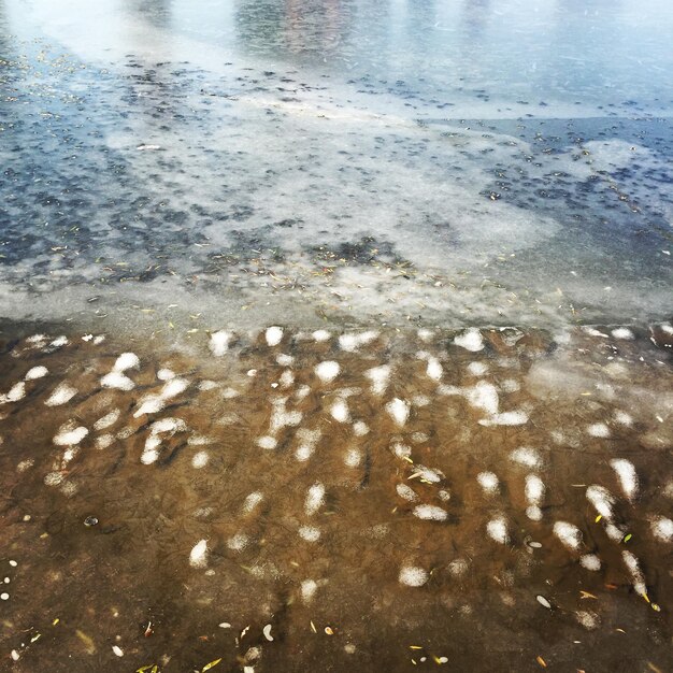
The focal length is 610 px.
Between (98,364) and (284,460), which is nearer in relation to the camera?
(284,460)

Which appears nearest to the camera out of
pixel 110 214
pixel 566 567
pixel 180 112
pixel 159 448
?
pixel 566 567

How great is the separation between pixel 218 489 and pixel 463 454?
110cm

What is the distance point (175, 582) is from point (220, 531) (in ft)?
0.84

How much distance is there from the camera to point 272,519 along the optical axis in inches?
96.5

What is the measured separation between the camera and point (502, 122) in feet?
22.2

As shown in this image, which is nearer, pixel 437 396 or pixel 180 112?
pixel 437 396

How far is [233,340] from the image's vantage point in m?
3.39

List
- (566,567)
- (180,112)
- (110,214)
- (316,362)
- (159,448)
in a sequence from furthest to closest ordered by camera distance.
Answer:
(180,112) > (110,214) > (316,362) > (159,448) > (566,567)

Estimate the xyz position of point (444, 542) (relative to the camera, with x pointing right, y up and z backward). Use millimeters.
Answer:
(425, -810, -2387)

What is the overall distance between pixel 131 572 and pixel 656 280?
3668 mm

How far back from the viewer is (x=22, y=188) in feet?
16.0

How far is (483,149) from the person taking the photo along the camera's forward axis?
6.00m

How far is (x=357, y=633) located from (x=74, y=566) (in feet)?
3.52

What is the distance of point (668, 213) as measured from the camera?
491 centimetres

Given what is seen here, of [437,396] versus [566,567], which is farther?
[437,396]

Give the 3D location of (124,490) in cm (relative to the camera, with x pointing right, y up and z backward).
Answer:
(-89, -65, -254)

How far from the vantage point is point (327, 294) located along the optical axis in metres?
3.81

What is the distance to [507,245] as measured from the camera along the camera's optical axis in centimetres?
441

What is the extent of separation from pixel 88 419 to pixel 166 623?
1.12m

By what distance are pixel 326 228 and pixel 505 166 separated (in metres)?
2.15

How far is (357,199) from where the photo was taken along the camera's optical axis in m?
4.97

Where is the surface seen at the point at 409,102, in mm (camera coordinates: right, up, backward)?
(864, 2784, -7219)
